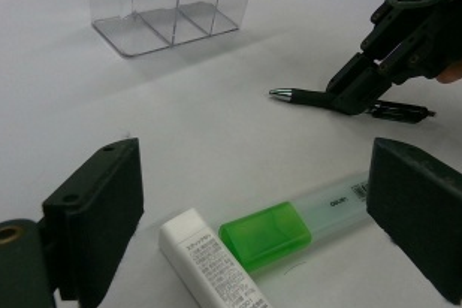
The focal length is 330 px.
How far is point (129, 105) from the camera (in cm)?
21.4
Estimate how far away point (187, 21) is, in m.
0.264
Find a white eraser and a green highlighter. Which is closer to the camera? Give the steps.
White eraser: pixel (225, 290), depth ≈ 12.6 cm
Green highlighter: pixel (262, 236), depth ≈ 15.2 cm
Depths: 12.6 < 15.2
Closer to the camera: white eraser
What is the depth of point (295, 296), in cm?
15.1
